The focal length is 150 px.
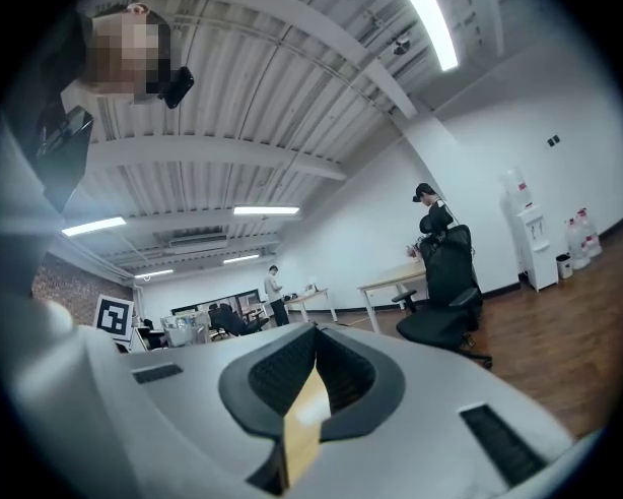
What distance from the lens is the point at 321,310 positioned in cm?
441.4

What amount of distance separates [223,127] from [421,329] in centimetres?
269.2

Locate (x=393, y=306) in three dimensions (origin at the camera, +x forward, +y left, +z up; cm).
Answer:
(259.1, -152.1, -106.3)

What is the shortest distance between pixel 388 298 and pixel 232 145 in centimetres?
340.0

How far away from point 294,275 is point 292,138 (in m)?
4.09

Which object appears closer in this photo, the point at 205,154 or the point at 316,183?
the point at 205,154

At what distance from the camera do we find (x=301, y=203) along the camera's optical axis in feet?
13.02

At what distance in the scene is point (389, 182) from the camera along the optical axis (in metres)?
2.27

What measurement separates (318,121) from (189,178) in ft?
6.79

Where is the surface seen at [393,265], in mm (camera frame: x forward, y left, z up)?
(2504, -1425, -284)

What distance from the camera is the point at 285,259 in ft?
17.91

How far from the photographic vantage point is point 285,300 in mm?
3360

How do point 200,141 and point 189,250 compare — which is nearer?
point 200,141

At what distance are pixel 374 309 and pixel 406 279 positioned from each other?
1823 mm

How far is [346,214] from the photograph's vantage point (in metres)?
3.11

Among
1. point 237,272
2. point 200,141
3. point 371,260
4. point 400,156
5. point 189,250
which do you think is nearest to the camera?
point 200,141

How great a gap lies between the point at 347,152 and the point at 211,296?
18.249 ft

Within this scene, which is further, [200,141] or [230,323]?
[230,323]

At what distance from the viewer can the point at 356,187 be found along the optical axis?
2.79 metres

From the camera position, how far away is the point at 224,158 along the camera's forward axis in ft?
5.07

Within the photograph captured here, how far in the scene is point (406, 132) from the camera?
1698mm

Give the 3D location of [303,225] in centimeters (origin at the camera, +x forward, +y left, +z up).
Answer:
(430.0, 21.5, 68.3)

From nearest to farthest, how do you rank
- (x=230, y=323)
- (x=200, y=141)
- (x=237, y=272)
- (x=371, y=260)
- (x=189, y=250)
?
(x=200, y=141) < (x=230, y=323) < (x=371, y=260) < (x=189, y=250) < (x=237, y=272)
